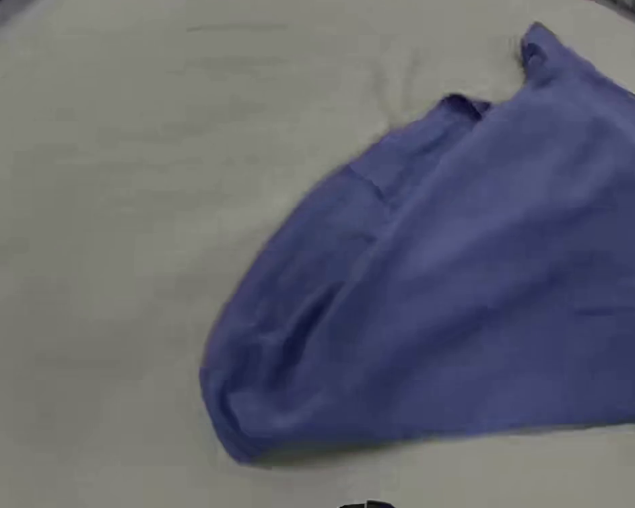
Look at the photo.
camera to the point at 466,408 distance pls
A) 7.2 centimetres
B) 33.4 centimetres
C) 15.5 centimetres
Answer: C)
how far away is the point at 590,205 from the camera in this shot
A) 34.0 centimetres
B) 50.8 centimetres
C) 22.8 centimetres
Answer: C)
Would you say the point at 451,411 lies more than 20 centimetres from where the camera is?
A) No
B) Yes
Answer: A)
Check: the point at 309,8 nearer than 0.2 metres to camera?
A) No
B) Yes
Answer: A)
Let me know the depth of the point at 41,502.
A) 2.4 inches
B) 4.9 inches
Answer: B)
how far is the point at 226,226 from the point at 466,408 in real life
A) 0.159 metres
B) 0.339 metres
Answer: A)
